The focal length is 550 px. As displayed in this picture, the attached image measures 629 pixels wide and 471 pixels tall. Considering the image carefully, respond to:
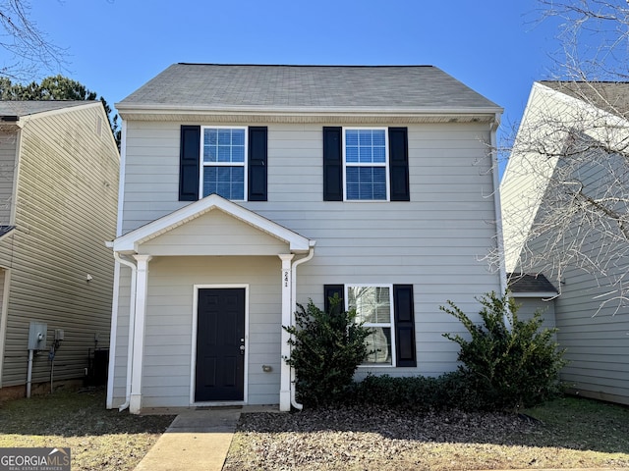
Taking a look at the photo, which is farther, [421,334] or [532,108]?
[532,108]

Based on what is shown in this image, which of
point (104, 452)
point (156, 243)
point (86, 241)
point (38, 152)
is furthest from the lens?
point (86, 241)

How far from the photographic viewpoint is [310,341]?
8609 millimetres

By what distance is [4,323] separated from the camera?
1006cm

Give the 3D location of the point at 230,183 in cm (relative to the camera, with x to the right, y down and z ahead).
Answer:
(-150, -92, 993)

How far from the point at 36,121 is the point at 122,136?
2644 mm

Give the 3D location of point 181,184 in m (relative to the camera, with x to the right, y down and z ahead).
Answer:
(-2.36, -0.90, 9.81)

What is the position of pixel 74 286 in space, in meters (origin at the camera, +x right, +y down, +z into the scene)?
(-5.67, 1.19, 13.09)

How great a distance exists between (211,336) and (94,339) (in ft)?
20.6

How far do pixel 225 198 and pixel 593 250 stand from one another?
6.94 meters

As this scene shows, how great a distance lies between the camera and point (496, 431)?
7.66 metres

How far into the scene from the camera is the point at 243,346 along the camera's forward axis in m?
9.39

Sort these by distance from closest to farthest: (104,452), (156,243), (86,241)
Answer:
(104,452) → (156,243) → (86,241)

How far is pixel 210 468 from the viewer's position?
610 centimetres

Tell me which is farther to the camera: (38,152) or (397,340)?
(38,152)

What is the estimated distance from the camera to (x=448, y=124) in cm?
1028

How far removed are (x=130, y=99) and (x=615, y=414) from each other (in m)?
9.83

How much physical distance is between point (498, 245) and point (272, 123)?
4.63 metres

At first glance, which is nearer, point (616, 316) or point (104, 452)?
point (104, 452)

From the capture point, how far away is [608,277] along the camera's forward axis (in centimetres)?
1023

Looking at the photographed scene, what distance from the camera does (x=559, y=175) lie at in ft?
26.1

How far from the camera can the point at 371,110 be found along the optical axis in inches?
391

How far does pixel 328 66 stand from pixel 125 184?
613 centimetres
